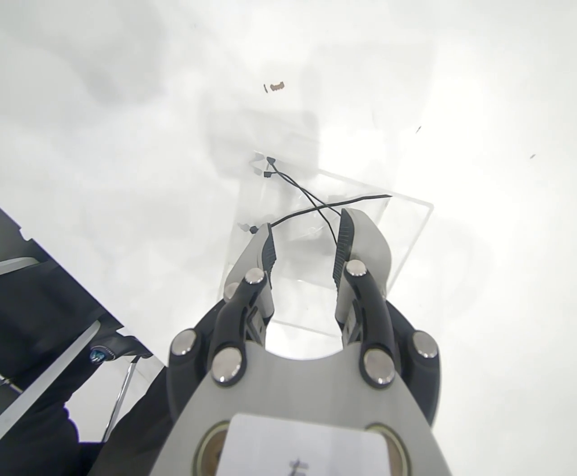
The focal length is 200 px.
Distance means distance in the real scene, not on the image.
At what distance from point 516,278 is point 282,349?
205 mm

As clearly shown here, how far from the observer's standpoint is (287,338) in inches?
7.19

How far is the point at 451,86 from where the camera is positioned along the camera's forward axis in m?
0.119

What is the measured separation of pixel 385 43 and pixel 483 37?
0.054m

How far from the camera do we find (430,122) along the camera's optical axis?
0.126 metres

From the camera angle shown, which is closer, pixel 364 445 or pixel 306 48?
pixel 364 445

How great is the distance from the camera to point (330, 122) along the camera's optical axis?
0.127 meters

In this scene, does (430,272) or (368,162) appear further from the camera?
(430,272)

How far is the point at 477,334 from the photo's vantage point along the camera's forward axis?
178 millimetres

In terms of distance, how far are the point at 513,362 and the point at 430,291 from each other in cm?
12.1

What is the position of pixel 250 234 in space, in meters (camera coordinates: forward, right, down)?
(0.151, -0.042, 0.009)

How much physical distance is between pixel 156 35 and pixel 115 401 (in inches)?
76.11

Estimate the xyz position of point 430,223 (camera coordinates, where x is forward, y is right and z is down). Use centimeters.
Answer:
(14.7, 9.1, 0.1)

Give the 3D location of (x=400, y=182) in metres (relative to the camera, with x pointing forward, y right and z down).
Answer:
(0.138, 0.065, -0.028)

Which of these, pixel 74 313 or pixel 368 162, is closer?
pixel 368 162

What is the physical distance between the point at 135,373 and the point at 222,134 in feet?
5.321

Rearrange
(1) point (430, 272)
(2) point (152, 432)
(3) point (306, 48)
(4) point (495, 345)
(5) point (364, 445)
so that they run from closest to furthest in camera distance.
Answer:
(5) point (364, 445) → (3) point (306, 48) → (1) point (430, 272) → (4) point (495, 345) → (2) point (152, 432)

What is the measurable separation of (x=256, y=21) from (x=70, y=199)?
0.565ft

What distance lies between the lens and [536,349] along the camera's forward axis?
18.3cm

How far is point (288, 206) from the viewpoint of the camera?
0.144 m

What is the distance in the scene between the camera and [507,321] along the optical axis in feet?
0.569

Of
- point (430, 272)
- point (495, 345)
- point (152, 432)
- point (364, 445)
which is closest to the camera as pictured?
point (364, 445)

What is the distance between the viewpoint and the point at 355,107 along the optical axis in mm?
124
